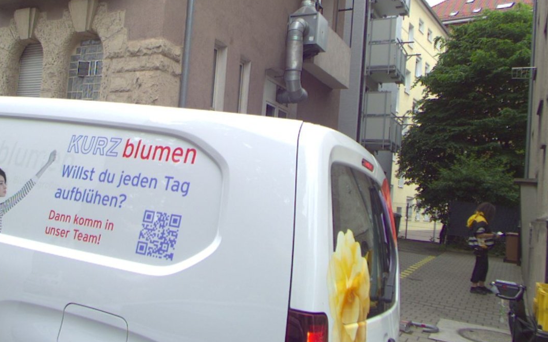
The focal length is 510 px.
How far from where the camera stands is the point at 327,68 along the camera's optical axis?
515 inches

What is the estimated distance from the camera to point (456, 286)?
1135 centimetres

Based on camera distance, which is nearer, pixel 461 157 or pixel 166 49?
pixel 166 49

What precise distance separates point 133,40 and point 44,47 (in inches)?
81.2

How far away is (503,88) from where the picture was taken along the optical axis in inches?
896

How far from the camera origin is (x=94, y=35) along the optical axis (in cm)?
825

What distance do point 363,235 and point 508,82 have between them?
23.0 metres

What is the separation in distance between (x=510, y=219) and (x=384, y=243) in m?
18.6

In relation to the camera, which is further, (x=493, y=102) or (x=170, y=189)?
(x=493, y=102)

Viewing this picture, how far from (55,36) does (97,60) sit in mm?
982

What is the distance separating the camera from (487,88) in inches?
943

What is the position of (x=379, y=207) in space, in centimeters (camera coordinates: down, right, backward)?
(15, 43, -224)

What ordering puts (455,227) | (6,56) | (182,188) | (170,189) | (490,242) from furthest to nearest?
(455,227)
(490,242)
(6,56)
(170,189)
(182,188)

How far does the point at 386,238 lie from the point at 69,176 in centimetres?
133

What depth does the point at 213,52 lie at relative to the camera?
872 cm

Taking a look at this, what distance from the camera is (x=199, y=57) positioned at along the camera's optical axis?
27.4 ft

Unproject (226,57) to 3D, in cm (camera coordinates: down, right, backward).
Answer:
(-200, -89, -924)

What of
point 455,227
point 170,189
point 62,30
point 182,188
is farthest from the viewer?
point 455,227

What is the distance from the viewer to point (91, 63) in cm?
826

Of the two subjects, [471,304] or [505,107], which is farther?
[505,107]

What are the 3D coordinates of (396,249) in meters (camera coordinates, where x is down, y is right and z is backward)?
(0.31, 0.48, -2.17)

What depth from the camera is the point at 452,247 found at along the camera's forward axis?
19.9 meters

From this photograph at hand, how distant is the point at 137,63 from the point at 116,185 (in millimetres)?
6154
